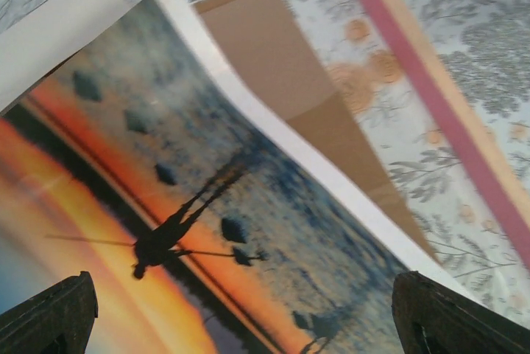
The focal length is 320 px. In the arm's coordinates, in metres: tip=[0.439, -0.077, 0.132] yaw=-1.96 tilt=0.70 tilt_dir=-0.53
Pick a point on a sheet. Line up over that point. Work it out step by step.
Sheet: pixel (136, 180)
Where the gripper would land: (223, 274)
Gap right in the picture ≈ -0.058 m
Gap up in the picture ≈ 0.060 m
Picture right, in the arm's axes = (cos(yaw), sin(yaw)) = (cos(-1.96), sin(-1.96)) = (-0.379, -0.925)
Picture up, in the arm's axes = (-sin(yaw), cos(yaw)) = (0.925, -0.379)
Move = gap right × picture right + gap up × picture up = -0.058 × (-0.379, -0.925) + 0.060 × (0.925, -0.379) = (0.077, 0.031) m
Goal = tip + move = (0.439, -0.077) + (0.077, 0.031) = (0.516, -0.046) m
Distance to move = √(0.077² + 0.031²) = 0.083 m
Already lined up (within 0.02 m)? 0.083 ≥ 0.02, so no
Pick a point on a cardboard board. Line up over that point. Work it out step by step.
Cardboard board: pixel (263, 46)
Where the gripper would land: (223, 274)
Gap right in the picture ≈ 0.032 m
Gap up in the picture ≈ 0.171 m
Picture right, in the arm's axes = (cos(yaw), sin(yaw)) = (cos(-1.96), sin(-1.96)) = (-0.379, -0.925)
Picture up, in the arm's axes = (-sin(yaw), cos(yaw)) = (0.925, -0.379)
Move = gap right × picture right + gap up × picture up = 0.032 × (-0.379, -0.925) + 0.171 × (0.925, -0.379) = (0.146, -0.094) m
Goal = tip + move = (0.439, -0.077) + (0.146, -0.094) = (0.585, -0.171) m
Distance to move = √(0.146² + (-0.094)²) = 0.174 m
Already lined up (within 0.02 m)? 0.174 ≥ 0.02, so no
